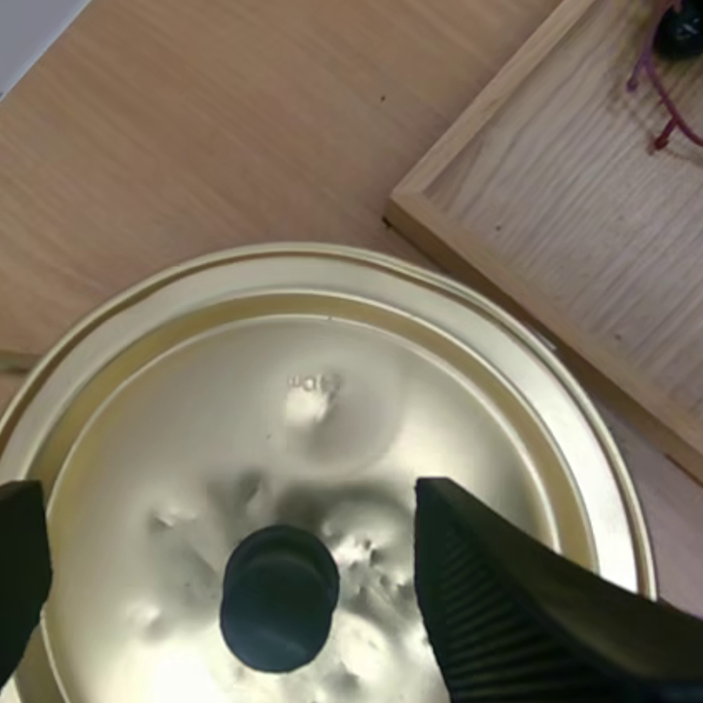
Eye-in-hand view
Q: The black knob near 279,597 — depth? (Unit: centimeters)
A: 13.2 cm from the camera.
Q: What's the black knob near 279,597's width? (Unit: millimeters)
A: I'd say 24 mm.
